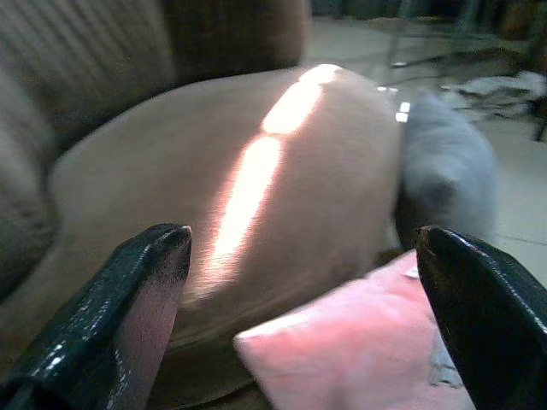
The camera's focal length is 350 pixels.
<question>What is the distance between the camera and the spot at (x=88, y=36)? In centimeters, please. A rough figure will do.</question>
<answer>I'd say 59 centimeters.</answer>
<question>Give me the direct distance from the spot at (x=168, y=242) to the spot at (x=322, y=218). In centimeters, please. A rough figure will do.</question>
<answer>Straight line: 31 centimeters.</answer>
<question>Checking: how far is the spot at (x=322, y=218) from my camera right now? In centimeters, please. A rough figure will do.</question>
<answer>It's about 38 centimeters away.</answer>
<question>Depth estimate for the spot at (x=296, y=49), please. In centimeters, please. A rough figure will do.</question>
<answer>Roughly 83 centimeters from the viewpoint.</answer>
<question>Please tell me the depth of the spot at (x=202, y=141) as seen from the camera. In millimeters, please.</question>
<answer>I'd estimate 480 millimeters.</answer>
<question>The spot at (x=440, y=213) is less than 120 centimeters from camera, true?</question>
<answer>Yes</answer>
